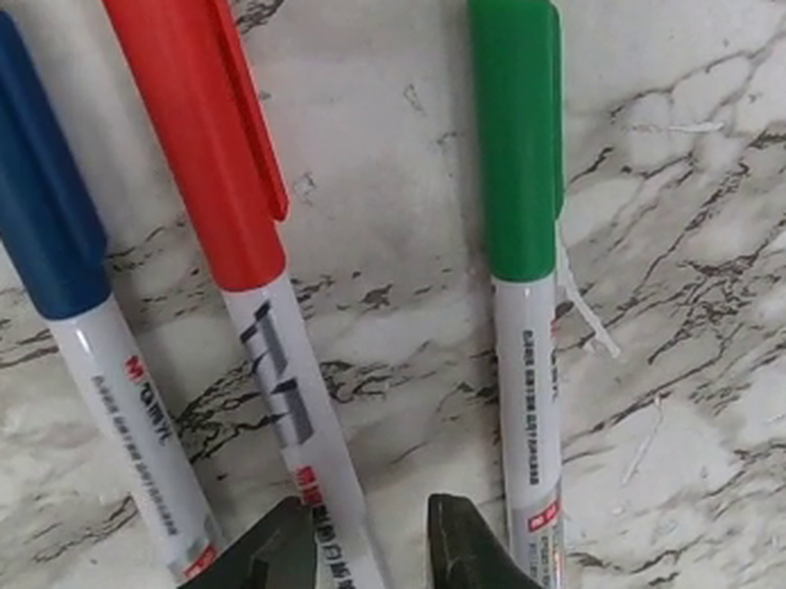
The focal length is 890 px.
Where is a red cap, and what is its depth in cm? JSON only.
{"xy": [180, 39], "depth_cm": 10.8}
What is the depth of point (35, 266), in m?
0.12
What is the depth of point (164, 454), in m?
0.14
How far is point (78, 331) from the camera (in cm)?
12.3
